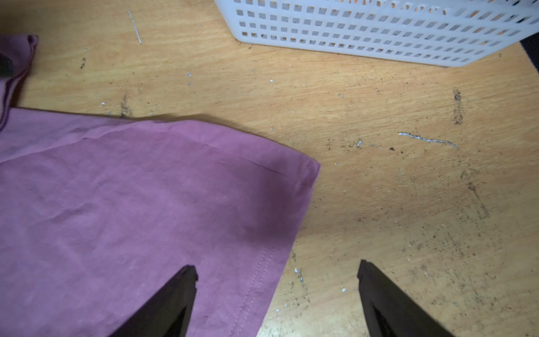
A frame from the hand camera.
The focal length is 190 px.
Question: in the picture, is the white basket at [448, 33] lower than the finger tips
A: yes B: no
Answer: B

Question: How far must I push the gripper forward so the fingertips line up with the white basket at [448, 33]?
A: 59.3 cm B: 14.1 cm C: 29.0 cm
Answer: B

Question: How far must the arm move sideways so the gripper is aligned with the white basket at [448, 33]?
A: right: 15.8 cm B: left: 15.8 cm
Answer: A

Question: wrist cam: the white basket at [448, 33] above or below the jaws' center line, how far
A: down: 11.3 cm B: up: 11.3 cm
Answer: B

